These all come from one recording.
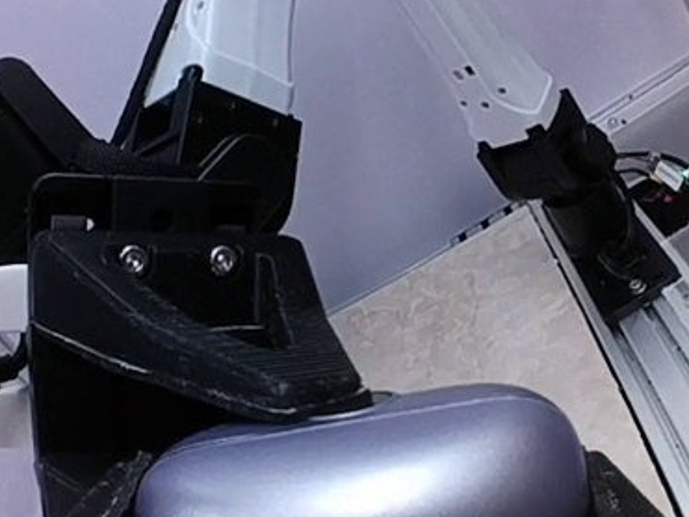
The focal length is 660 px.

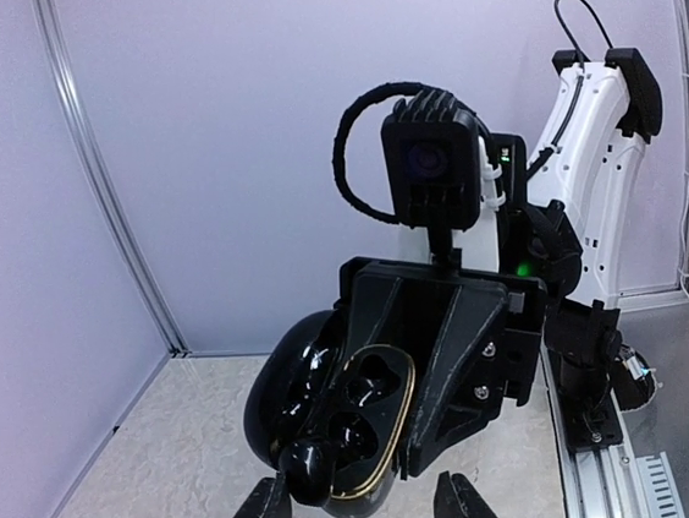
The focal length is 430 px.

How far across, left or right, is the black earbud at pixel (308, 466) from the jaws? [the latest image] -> 12mm left
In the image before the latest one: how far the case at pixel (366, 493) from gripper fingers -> 24mm
